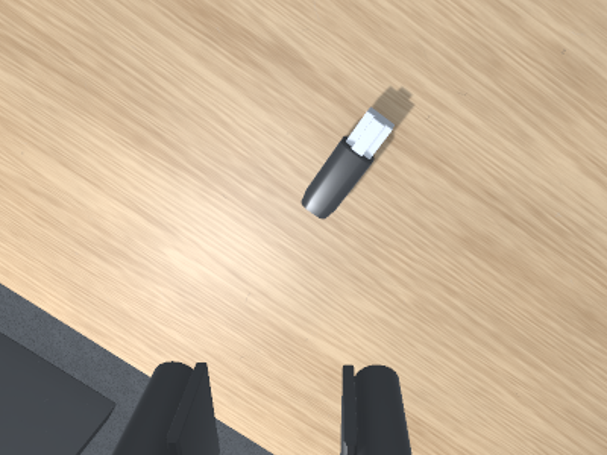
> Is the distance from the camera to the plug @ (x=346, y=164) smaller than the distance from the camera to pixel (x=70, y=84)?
yes
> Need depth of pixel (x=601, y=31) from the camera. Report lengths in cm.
It's 14 centimetres away.
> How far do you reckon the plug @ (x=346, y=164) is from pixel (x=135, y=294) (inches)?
It comes to 6 inches.
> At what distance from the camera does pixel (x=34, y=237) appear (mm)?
That's 270 millimetres.
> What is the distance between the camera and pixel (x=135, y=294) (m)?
Roughly 0.27 metres from the viewpoint.
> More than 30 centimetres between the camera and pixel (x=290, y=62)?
no
